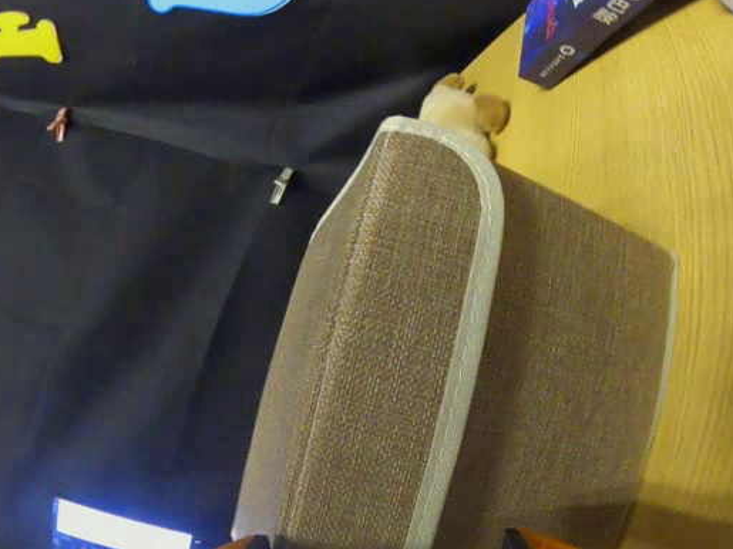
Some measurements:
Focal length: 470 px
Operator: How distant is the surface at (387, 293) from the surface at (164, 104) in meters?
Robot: 1.177 metres
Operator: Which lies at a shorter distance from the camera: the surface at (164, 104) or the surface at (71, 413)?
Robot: The surface at (71, 413) is in front.
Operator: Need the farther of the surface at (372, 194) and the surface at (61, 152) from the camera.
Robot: It's the surface at (61, 152).
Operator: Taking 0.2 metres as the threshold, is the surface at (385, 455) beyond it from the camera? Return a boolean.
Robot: false
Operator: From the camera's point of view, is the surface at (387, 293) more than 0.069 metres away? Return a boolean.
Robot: true
